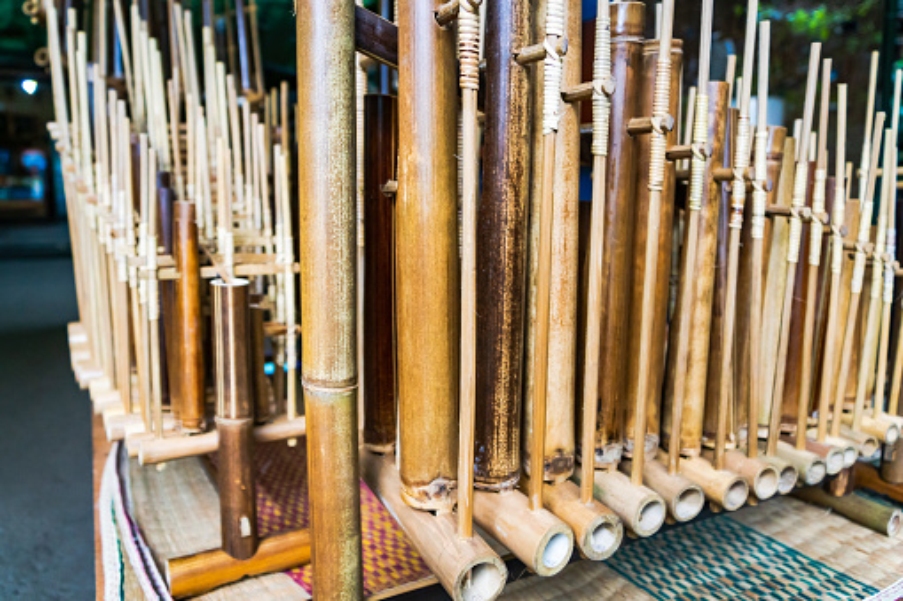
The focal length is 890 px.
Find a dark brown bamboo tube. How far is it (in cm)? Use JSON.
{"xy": [664, 245], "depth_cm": 73.2}
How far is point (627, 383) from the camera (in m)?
0.733
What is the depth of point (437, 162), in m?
0.615
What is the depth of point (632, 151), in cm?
70.8
